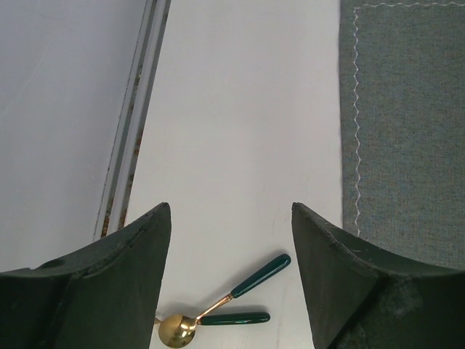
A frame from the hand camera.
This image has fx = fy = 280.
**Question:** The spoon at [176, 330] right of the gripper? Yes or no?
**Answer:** no

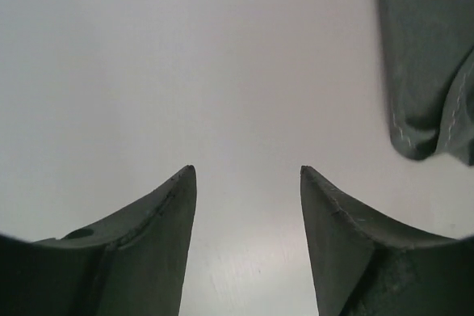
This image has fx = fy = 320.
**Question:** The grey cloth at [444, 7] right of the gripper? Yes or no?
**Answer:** yes

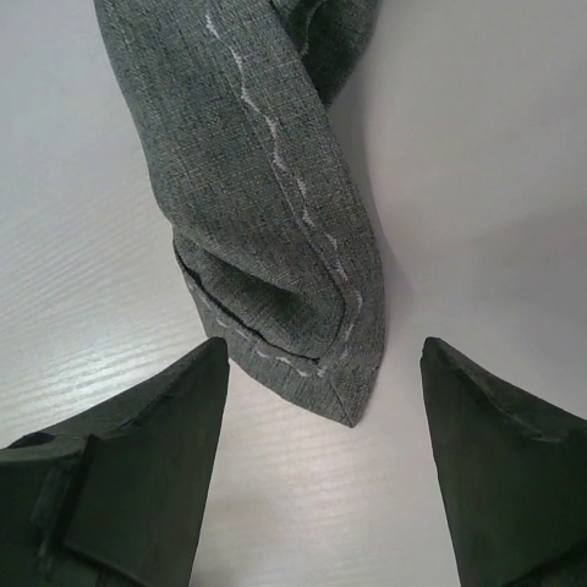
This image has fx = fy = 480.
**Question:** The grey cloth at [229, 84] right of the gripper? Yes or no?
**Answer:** no

